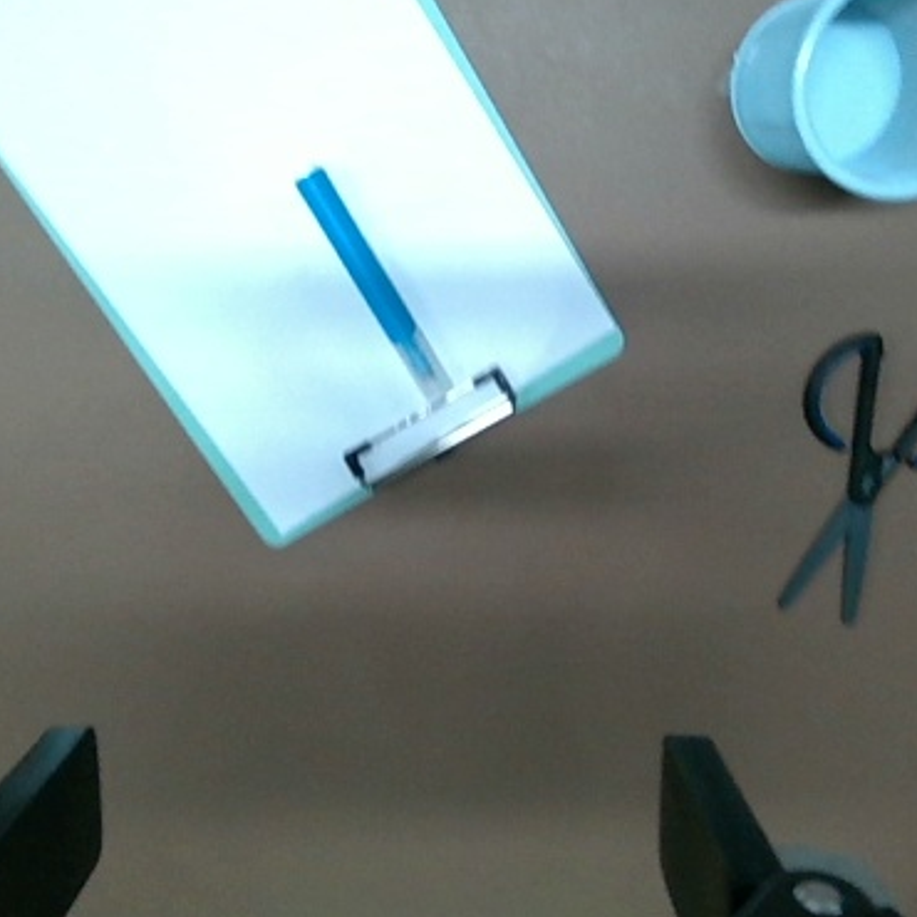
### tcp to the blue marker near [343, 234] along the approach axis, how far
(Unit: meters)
0.317 meters

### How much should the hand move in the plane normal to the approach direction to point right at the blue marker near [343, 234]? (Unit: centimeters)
left 3.9 centimeters / up 11.0 centimeters

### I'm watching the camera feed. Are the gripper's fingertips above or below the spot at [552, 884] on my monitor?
above

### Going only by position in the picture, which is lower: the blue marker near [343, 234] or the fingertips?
the fingertips

